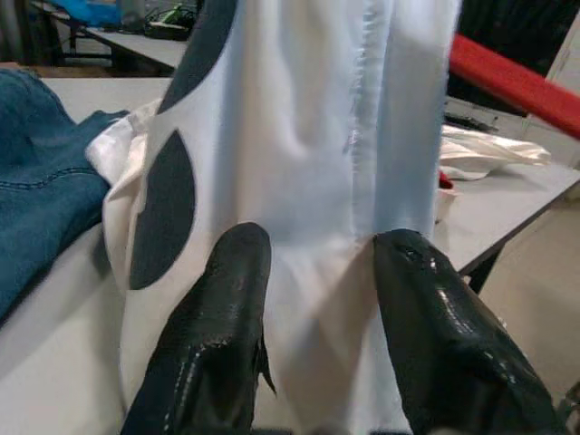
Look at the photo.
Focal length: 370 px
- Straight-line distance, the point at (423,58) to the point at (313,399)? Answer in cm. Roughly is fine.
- around 9cm
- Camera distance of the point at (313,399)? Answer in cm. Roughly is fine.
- around 10cm
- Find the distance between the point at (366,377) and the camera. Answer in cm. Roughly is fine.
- around 10cm
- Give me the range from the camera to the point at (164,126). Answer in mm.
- around 121mm
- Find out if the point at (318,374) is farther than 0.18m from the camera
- no
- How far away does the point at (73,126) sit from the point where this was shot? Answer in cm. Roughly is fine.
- around 42cm
